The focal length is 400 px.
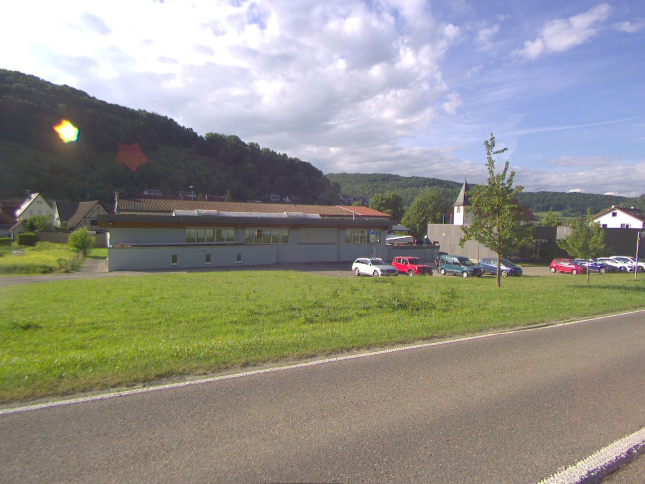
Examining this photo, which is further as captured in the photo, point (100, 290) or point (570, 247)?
point (570, 247)

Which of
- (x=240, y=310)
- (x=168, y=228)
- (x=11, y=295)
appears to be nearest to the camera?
(x=240, y=310)

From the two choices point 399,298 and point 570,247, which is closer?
point 399,298

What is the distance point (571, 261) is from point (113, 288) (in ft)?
139

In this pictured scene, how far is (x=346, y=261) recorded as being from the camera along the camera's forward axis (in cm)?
4349

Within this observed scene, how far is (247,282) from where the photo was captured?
19.7 meters

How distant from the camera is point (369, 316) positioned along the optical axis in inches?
384

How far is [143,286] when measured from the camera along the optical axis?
56.6 feet

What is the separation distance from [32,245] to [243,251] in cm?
4074

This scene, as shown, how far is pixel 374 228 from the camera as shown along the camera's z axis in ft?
158

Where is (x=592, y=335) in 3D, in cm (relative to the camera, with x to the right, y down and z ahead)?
(443, 148, 670)

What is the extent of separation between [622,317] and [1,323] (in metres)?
13.3

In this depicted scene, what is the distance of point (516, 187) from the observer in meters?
18.0

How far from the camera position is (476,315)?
28.6 feet

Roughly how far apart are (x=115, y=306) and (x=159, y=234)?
93.5ft

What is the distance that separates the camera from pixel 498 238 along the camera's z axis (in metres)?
20.1

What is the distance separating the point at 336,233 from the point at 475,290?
103 feet

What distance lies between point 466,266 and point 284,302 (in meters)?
27.0

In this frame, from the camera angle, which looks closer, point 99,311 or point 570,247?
point 99,311

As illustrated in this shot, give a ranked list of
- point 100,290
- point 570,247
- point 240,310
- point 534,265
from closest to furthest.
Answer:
1. point 240,310
2. point 100,290
3. point 570,247
4. point 534,265

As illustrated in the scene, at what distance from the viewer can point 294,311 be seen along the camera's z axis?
10557mm

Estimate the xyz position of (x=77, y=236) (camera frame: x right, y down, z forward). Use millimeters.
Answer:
(-32991, -703, 52253)

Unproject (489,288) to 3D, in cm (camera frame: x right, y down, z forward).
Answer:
(689, 184, 1669)
